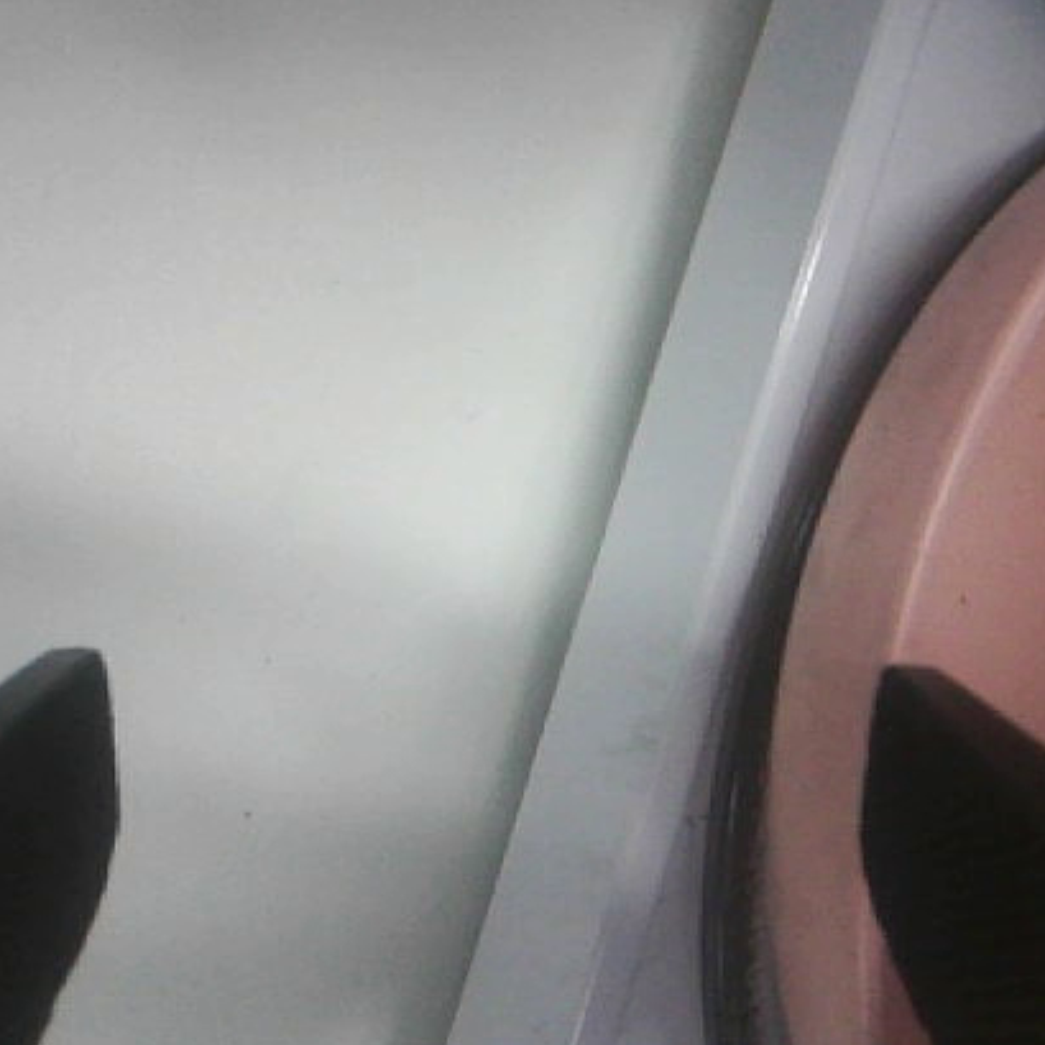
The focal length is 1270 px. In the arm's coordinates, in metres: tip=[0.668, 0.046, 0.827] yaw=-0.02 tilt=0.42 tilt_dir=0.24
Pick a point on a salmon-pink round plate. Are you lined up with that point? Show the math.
Salmon-pink round plate: at (995, 535)
Going straight down, the gripper lands at: (267, 484)
Error right in the picture ≈ 0.094 m
Error up in the picture ≈ -0.002 m
Picture right, in the arm's axes = (cos(yaw), sin(yaw)) = (cos(-0.02), sin(-0.02)) = (1.000, -0.020)
Picture up, in the arm's axes = (-sin(yaw), cos(yaw)) = (0.020, 1.000)
Move = error right × picture right + error up × picture up = 0.094 × (1.000, -0.020) + (-0.002) × (0.020, 1.000) = (0.094, -0.004) m
Goal = tip + move = (0.668, 0.046) + (0.094, -0.004) = (0.762, 0.042) m
Distance to move = √(0.094² + (-0.004)²) = 0.094 m
Lined up (within 0.02 m)? 0.094 ≥ 0.02, so no
